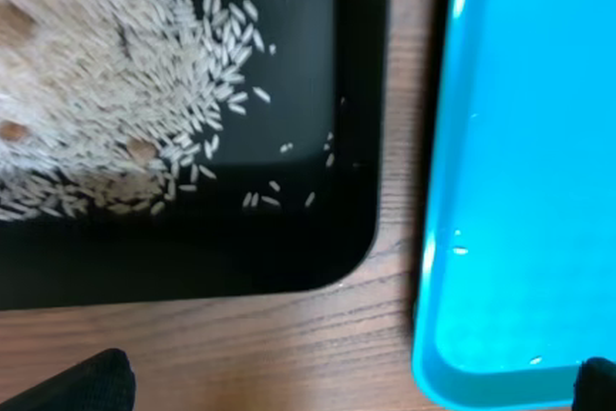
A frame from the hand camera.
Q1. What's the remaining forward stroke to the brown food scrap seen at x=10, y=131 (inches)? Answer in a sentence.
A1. The axial distance from the jaws to the brown food scrap seen at x=10, y=131 is 3.0 in.

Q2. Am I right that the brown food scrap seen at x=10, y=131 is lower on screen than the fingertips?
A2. No.

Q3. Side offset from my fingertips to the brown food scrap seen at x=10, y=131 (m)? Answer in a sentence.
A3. The arm's lateral step to align the jaws with the brown food scrap seen at x=10, y=131 is 0.113 m left.

